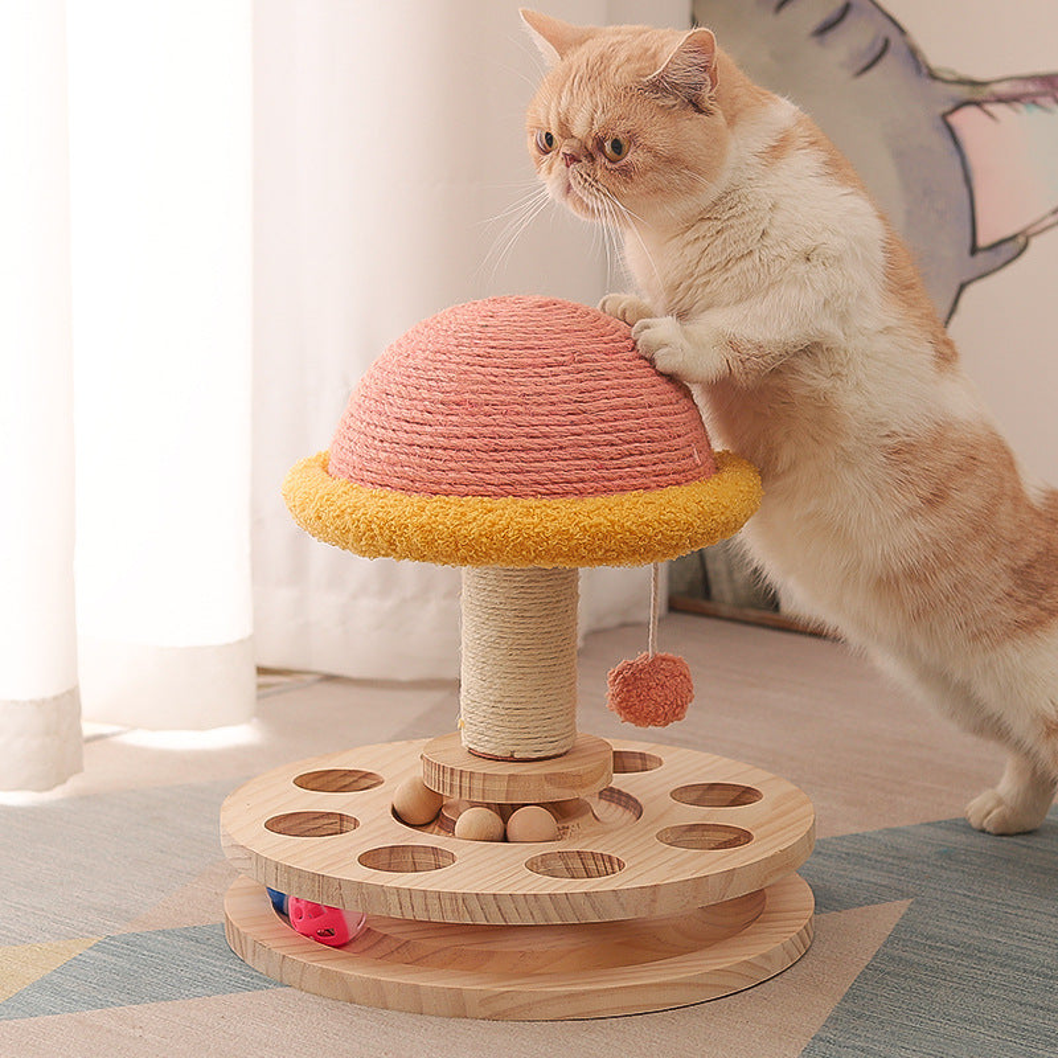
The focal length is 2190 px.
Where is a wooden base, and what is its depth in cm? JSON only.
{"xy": [527, 905], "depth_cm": 116.3}
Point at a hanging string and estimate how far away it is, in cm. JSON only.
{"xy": [651, 677], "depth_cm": 128.9}
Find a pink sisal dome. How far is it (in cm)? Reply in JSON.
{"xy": [519, 409], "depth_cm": 118.6}
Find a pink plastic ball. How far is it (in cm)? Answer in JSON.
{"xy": [325, 922], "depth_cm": 123.1}
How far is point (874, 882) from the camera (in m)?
1.364
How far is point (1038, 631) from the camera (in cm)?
132.7
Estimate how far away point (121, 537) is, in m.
1.632
